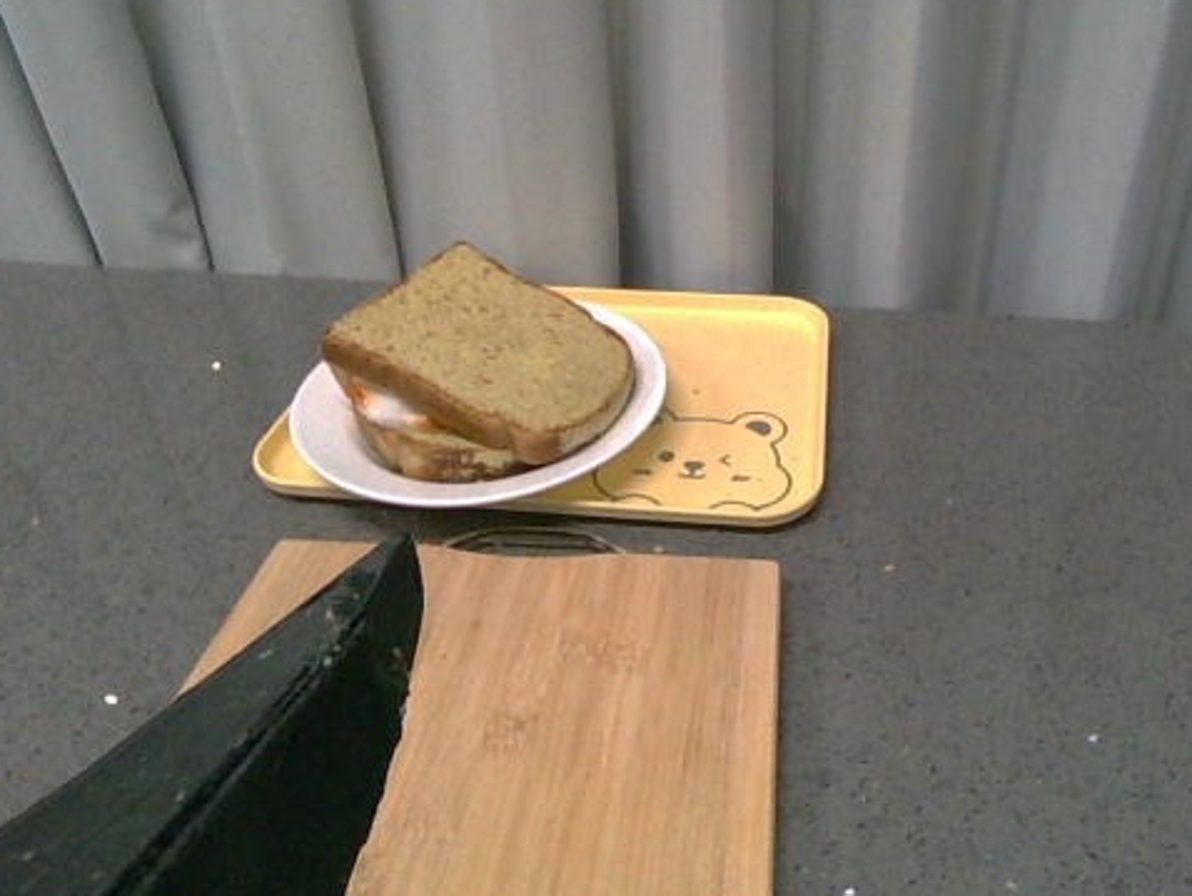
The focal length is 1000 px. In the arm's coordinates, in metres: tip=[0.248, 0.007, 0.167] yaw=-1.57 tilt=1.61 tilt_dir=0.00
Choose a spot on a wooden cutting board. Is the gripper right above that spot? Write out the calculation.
Wooden cutting board: at (584, 772)
Going straight down, the gripper lands: below the picture
Gap right in the picture ≈ -0.068 m
Gap up in the picture ≈ 0.170 m
Picture right, in the arm's axes = (cos(yaw), sin(yaw)) = (cos(-1.57), sin(-1.57)) = (0.001, -1.000)
Picture up, in the arm's axes = (-sin(yaw), cos(yaw)) = (1.000, 0.001)
Move = gap right × picture right + gap up × picture up = -0.068 × (0.001, -1.000) + 0.170 × (1.000, 0.001) = (0.170, 0.068) m
Target = tip + move = (0.248, 0.007) + (0.170, 0.068) = (0.418, 0.075) m
Distance to move = √(0.170² + 0.068²) = 0.183 m
Lined up (within 0.02 m)? 0.183 ≥ 0.02, so no
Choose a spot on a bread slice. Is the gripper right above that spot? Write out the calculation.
Bread slice: at (480, 348)
Going straight down, the gripper lands: below the picture
Gap right in the picture ≈ -0.144 m
Gap up in the picture ≈ 0.380 m
Picture right, in the arm's axes = (cos(yaw), sin(yaw)) = (cos(-1.57), sin(-1.57)) = (0.001, -1.000)
Picture up, in the arm's axes = (-sin(yaw), cos(yaw)) = (1.000, 0.001)
Move = gap right × picture right + gap up × picture up = -0.144 × (0.001, -1.000) + 0.380 × (1.000, 0.001) = (0.380, 0.144) m
Target = tip + move = (0.248, 0.007) + (0.380, 0.144) = (0.628, 0.151) m
Distance to move = √(0.380² + 0.144²) = 0.406 m
Lined up (within 0.02 m)? 0.406 ≥ 0.02, so no
